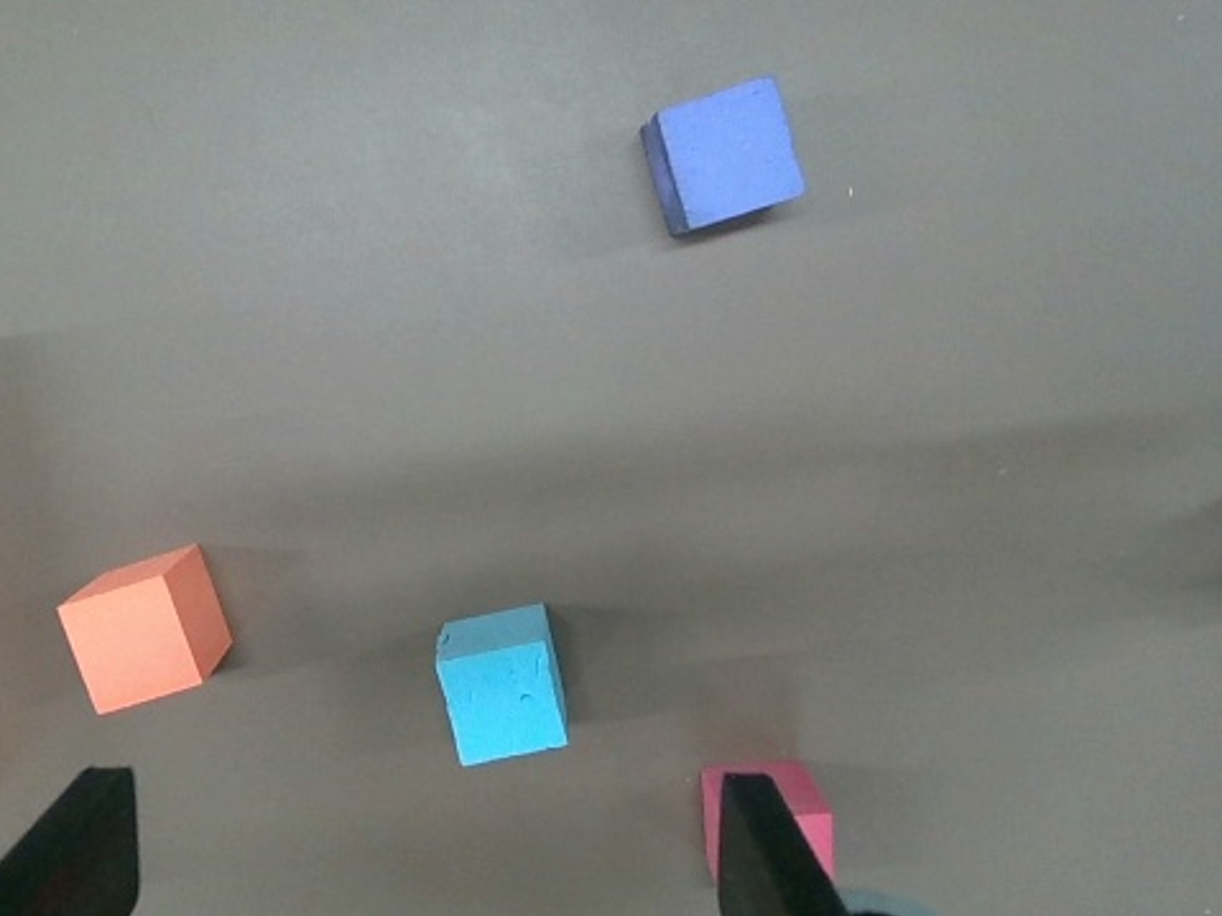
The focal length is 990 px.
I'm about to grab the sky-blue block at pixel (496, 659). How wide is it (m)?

0.06

